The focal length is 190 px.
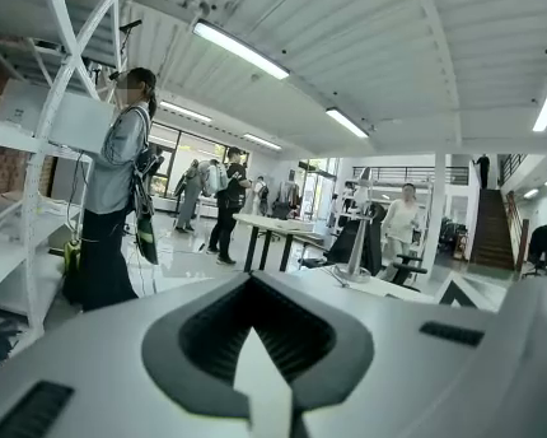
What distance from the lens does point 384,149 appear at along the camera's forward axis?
4081 millimetres

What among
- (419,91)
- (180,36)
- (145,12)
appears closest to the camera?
(145,12)

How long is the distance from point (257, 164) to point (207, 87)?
2.472m

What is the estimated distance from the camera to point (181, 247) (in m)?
2.868

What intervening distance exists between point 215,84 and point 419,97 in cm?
347.3

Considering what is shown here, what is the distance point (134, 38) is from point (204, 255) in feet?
11.307

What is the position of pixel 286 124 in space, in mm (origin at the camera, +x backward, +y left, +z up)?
(-4198, -359, 2236)

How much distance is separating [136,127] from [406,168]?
5383 mm

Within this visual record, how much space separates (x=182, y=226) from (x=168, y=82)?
290.5 centimetres

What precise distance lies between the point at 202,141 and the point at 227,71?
254.4cm

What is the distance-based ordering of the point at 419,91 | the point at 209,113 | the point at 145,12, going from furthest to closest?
the point at 209,113 > the point at 419,91 > the point at 145,12

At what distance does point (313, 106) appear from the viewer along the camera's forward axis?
3178 mm

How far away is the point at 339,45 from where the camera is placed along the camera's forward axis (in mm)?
1638

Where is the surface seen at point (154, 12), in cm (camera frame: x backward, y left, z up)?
(-102.3, 120.9, 209.9)

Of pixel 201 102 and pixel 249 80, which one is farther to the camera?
pixel 201 102

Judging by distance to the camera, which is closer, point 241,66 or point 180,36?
point 180,36

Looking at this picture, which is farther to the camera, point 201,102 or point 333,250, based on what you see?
point 201,102

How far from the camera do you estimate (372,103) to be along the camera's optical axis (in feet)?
9.129

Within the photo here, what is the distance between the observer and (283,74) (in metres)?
1.900

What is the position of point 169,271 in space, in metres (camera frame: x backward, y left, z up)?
(-2.069, 1.179, -0.658)

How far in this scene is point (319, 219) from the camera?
16.081ft

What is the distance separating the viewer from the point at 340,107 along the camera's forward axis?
3122 mm

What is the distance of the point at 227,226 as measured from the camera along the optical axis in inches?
110.76
